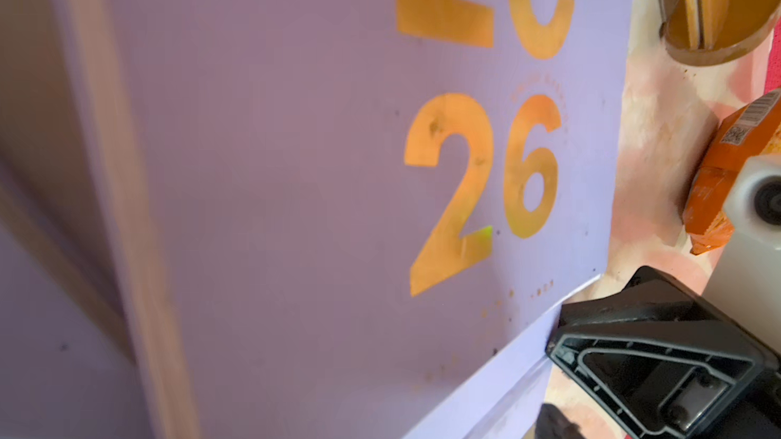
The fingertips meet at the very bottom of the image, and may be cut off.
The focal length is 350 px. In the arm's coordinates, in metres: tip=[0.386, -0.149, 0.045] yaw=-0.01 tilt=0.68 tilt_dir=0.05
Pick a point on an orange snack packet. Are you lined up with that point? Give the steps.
Orange snack packet: pixel (765, 129)
Spot straight below the gripper: (338, 355)
Error right in the image ~ 0.360 m
Error up in the image ~ 0.032 m
Image right, in the arm's axes = (cos(yaw), sin(yaw)) = (cos(-0.01), sin(-0.01)) = (1.000, -0.010)
Image up, in the arm's axes = (-sin(yaw), cos(yaw)) = (0.010, 1.000)
Move = error right * image right + error up * image up = 0.360 * (1.000, -0.010) + 0.032 * (0.010, 1.000) = (0.360, 0.028) m
Target = tip + move = (0.386, -0.149) + (0.360, 0.028) = (0.746, -0.121) m
Distance to move = sqrt(0.360**2 + 0.028**2) = 0.361 m
Lined up (within 0.02 m)? 0.361 >= 0.02, so no
